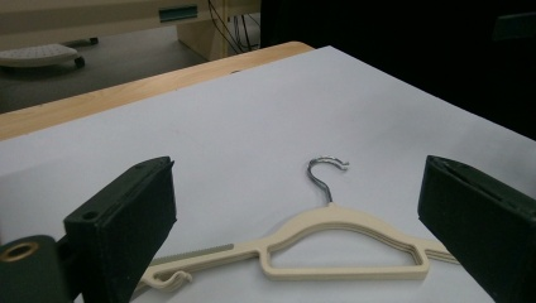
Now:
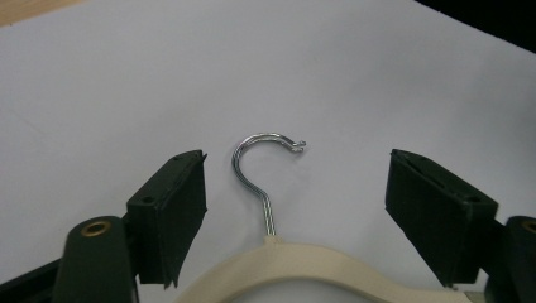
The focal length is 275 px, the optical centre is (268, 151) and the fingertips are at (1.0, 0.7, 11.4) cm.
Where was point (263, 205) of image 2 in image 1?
[325, 192]
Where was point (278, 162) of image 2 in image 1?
[333, 172]
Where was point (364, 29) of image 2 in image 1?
[385, 105]
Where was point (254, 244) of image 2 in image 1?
[321, 209]
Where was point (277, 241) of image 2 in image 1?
[335, 205]
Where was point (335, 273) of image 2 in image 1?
[368, 225]
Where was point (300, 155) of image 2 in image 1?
[345, 171]
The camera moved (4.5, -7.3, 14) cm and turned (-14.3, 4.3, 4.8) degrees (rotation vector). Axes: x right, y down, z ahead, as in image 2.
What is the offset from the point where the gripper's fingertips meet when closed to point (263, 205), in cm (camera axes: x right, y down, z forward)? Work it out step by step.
Same point in image 1: (325, 192)
Lens distortion: small
Corrected for the turn = (325, 192) rotated by (14.3, -4.3, -4.8) degrees = (304, 119)
Disparity in y = 119 − 205 = -86 px
Pixels from centre = 119 − 151 = -32 px
Depth = (focal length × move down − pixels from centre × move ahead) / disparity = (275 × (-7.3) − (-32) × 14) / (-86) = (-2007.5 − (-448)) / (-86) = -1559.5 / (-86) = 18.1 cm
Right of the camera = (x − centre x) × depth / focal length = (263 − 268) × 18.1 / 275 = -0.3 cm
Down from the camera = (y − centre y) × depth / focal length = (205 − 151) × 18.1 / 275 = 3.6 cm
From the fingertips = (right, down, depth) − fingertips = (-0.3, 3.6, 18.1) − (1.0, 0.7, 11.4) = (-1.3, 2.9, 6.7) cm
Would closing now pinch that exact spot? no
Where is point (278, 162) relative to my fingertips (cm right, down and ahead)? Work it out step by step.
Same point in image 1: (333, 172)
Lens distortion: small
Corrected for the turn = (333, 172) rotated by (14.3, -4.3, -4.8) degrees = (311, 98)
Disparity in y = 98 − 162 = -64 px
Pixels from centre = 98 − 151 = -53 px
Depth = (focal length × move down − pixels from centre × move ahead) / disparity = (275 × (-7.3) − (-53) × 14) / (-64) = (-2007.5 − (-742)) / (-64) = -1265.5 / (-64) = 19.8 cm
Right of the camera = (x − centre x) × depth / focal length = (278 − 268) × 19.8 / 275 = 0.7 cm
Down from the camera = (y − centre y) × depth / focal length = (162 − 151) × 19.8 / 275 = 0.8 cm
From the fingertips = (right, down, depth) − fingertips = (0.7, 0.8, 19.8) − (1.0, 0.7, 11.4) = (-0.3, 0.1, 8.4) cm
Would closing now pinch that exact spot? no
